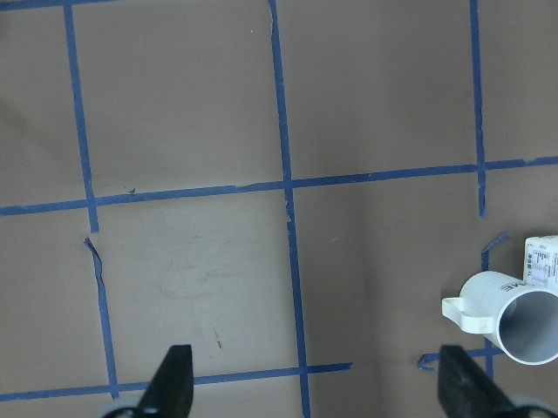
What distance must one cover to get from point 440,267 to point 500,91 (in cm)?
22.9

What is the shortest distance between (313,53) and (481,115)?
0.718ft

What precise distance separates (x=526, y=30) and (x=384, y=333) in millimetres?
409

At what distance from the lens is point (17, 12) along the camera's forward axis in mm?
471

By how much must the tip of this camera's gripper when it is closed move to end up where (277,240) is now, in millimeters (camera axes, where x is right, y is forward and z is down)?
(-17, 340, -20)

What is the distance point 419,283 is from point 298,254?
0.517ft

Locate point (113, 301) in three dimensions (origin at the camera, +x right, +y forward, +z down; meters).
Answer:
(-0.208, 0.501, 0.113)

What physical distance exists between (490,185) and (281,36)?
1.031 ft

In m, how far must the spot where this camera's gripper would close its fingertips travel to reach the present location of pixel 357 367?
0.393

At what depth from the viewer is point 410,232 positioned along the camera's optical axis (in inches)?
19.84

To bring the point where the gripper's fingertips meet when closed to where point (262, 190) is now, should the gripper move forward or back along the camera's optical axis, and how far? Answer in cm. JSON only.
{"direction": "forward", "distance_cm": 33.5}

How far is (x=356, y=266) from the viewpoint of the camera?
0.506 metres

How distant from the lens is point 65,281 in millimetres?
498

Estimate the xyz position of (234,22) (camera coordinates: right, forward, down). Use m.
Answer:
(-0.056, 0.478, -0.223)

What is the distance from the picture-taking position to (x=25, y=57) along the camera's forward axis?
1.559 ft

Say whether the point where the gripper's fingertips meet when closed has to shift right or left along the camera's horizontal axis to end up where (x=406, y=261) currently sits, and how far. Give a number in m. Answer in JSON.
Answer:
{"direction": "right", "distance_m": 0.145}

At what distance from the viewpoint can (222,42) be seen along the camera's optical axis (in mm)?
480

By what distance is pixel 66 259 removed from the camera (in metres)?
0.496

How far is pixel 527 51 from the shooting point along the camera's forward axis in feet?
1.606

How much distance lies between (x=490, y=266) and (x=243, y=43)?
0.410 m

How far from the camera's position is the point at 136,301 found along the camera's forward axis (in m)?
0.502

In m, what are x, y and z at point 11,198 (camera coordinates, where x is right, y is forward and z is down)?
(-0.326, 0.488, -0.014)
